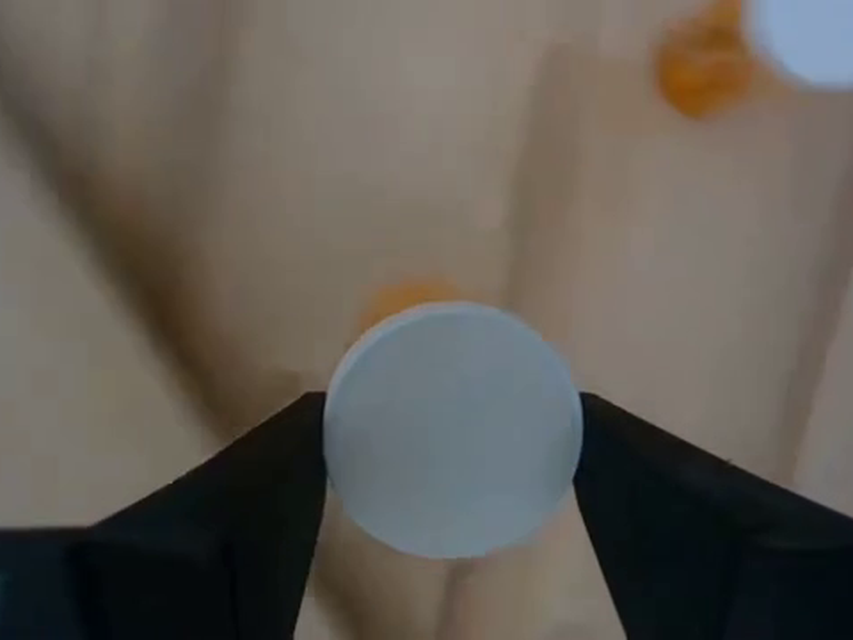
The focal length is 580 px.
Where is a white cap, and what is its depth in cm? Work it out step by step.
Location: (454, 406)
Edges: (453, 303), (453, 557)
Size in the image = 557 − 303 = 254 px
True size ≈ 4.4 cm
Distance = focal length × true size / size in the image = 580 × 4.4 / 254 = 10.0 cm
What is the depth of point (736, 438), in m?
0.24
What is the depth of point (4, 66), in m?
0.21
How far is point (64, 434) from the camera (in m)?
0.18
